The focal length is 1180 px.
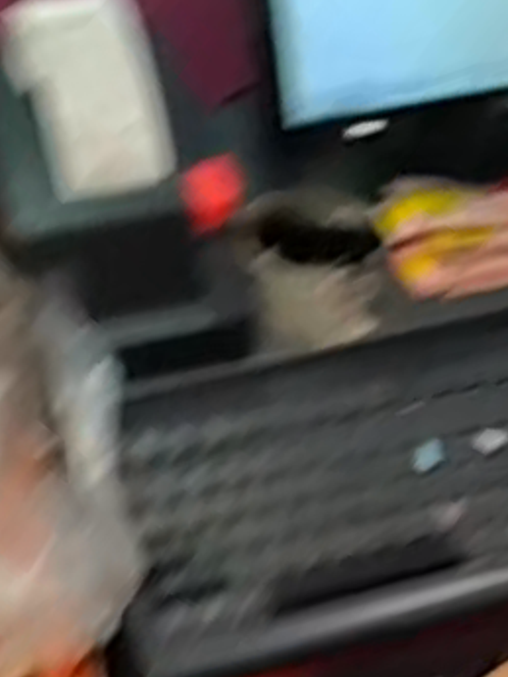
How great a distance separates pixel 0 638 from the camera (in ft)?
1.87

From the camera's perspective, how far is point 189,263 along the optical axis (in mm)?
643

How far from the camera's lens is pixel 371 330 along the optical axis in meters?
0.68

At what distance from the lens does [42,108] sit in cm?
64.9

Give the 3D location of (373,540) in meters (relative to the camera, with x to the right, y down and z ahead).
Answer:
(0.062, 0.104, 0.605)

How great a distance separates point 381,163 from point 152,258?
0.19 m

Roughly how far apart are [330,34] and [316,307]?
0.746ft

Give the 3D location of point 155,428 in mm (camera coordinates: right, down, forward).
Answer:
(-52, 48, 628)

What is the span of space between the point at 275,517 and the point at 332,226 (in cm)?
17.2

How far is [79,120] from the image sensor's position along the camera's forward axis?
0.64 meters

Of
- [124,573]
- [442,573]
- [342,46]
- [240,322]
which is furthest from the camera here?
[342,46]

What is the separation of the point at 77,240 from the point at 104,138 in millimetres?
55

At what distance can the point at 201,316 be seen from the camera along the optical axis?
2.106 ft

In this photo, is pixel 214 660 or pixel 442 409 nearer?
pixel 214 660

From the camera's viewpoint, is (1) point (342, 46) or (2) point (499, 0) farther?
(1) point (342, 46)

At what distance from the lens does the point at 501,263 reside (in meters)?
0.74

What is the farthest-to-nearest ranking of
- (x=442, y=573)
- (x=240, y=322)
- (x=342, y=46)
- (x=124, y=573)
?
(x=342, y=46) → (x=240, y=322) → (x=442, y=573) → (x=124, y=573)

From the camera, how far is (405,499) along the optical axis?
0.62 metres

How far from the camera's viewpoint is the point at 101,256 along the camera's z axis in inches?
24.90

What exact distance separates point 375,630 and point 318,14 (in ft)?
1.34

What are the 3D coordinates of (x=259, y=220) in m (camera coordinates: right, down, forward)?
(0.003, -0.065, 0.685)

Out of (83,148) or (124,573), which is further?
(83,148)
